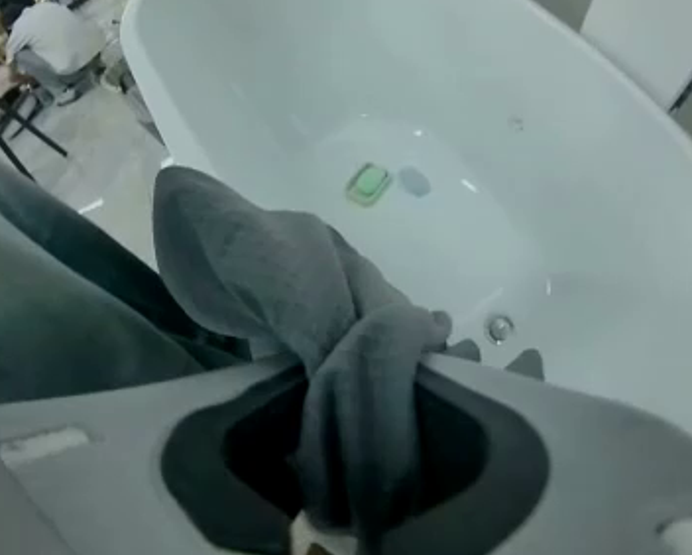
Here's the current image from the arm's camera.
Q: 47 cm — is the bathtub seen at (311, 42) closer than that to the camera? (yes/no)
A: no
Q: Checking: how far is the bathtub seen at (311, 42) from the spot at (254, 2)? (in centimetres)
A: I get 18.0 cm.
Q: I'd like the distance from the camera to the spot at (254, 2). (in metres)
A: Looks like 0.510 m.
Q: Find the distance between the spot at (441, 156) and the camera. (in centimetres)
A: Depth: 72.6 cm.
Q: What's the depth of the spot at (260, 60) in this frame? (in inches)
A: 23.3 in or so.
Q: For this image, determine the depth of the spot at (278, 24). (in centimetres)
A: Estimated at 56.3 cm.
